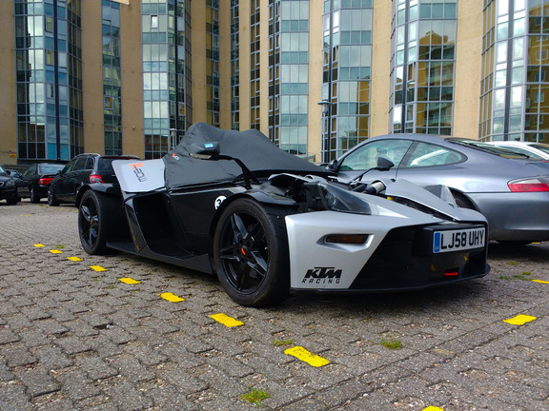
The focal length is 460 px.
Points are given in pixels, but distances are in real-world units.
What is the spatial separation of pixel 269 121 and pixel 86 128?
54.2 feet

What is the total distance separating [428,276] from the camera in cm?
286

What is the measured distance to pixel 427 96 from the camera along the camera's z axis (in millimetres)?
31793

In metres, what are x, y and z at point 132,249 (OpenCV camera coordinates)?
(-1.36, 0.42, 4.39)

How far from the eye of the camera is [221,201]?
3350mm

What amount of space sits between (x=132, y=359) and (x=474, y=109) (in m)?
32.7

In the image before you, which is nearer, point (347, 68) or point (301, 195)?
point (301, 195)

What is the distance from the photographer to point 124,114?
1711 inches

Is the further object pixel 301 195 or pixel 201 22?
pixel 201 22

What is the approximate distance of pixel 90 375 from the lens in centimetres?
208

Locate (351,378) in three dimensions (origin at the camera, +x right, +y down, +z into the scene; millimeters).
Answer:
(343, 773, 2038)

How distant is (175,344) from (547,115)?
28628 mm

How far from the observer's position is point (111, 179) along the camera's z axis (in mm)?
4971

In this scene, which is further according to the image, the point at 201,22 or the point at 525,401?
the point at 201,22

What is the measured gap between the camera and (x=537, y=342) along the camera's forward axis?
2.46 m

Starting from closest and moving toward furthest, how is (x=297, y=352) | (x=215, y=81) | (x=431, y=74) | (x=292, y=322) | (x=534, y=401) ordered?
(x=534, y=401) < (x=297, y=352) < (x=292, y=322) < (x=431, y=74) < (x=215, y=81)

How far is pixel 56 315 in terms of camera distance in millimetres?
2945

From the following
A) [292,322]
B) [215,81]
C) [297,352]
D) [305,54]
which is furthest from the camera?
[215,81]

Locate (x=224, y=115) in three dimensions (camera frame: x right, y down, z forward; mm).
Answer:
(-5194, -9366, 47695)

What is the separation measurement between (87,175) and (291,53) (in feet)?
102

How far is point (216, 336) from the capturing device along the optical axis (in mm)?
2573

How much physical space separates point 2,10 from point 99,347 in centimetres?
4403

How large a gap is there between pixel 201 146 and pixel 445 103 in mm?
31728
